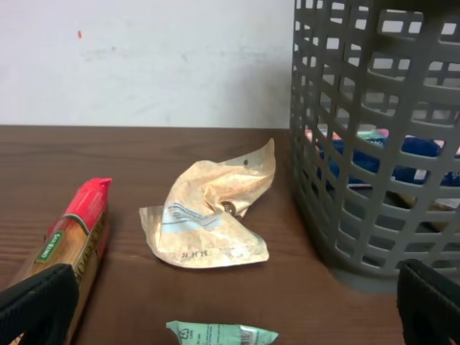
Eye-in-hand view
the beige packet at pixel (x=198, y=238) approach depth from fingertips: 6.7 in
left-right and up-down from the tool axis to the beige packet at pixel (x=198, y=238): Left 0.9 in / down 4.6 in
